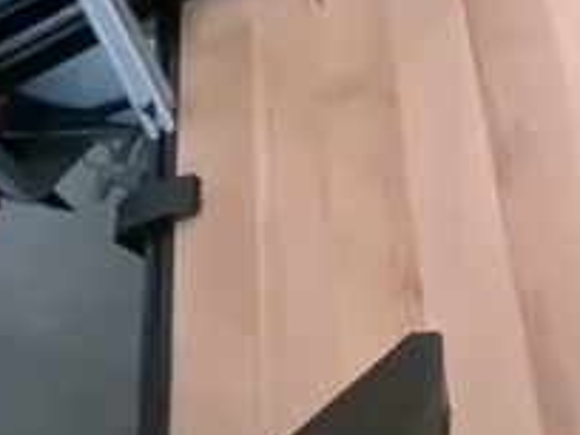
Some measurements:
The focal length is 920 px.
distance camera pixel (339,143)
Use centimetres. About 50.5 cm.
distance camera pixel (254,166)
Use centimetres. About 53.6 cm.
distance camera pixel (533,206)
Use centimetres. About 41.5 cm.
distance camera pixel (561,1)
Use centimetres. About 45.7 cm.
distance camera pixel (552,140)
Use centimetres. About 42.4 cm.
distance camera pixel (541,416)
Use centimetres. About 36.9 cm.
